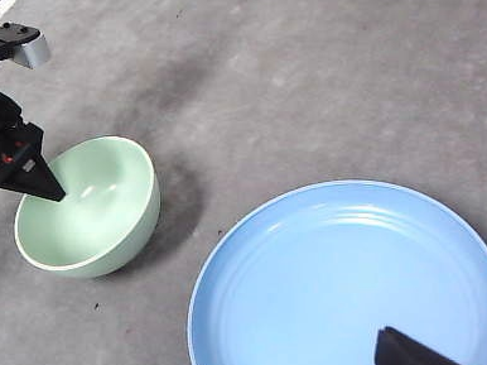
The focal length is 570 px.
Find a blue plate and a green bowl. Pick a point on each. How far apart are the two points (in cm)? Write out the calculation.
Blue plate: at (337, 262), depth ≈ 40.2 cm
Green bowl: at (87, 234), depth ≈ 51.4 cm
Difference across the image ≈ 19.3 cm
Depth difference = 51.4 − 40.2 = 11.2 cm
Total distance = √(difference across the image² + depth difference²) = √(19.3² + 11.2²) = 22.3 cm
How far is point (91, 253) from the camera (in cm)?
50.0
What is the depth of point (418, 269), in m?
0.376
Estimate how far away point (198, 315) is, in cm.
40.2
